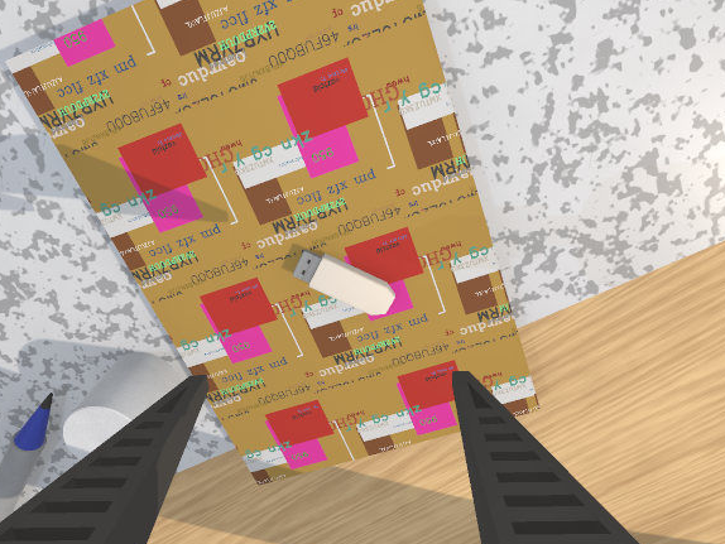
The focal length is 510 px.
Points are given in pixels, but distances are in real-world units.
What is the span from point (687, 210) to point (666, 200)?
0.01 meters

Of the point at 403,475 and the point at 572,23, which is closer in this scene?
the point at 572,23

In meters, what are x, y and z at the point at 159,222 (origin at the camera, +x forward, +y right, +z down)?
(0.240, -0.095, -0.023)

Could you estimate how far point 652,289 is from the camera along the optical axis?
258 millimetres

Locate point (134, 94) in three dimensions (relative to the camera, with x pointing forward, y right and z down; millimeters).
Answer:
(217, -96, -75)

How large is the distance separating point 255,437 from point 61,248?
0.469ft

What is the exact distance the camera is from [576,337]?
27.1 centimetres

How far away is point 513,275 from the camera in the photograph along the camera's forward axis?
25.6cm

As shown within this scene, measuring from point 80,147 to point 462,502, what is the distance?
29.2 cm

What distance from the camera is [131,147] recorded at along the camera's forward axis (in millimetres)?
226

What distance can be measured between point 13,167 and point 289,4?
0.15m

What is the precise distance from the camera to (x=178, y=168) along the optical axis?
22.9cm

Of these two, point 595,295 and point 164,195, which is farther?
point 595,295

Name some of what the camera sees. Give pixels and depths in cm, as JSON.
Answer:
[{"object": "book", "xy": [274, 167], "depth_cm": 22.7}, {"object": "cylinder", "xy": [118, 400], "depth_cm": 24.7}, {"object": "plug", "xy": [345, 283], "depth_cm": 23.9}, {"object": "marker", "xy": [13, 471], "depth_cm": 29.9}]

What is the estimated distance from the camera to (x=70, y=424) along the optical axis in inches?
9.64

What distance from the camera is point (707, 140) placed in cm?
22.6

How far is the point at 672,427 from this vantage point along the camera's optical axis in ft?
0.96
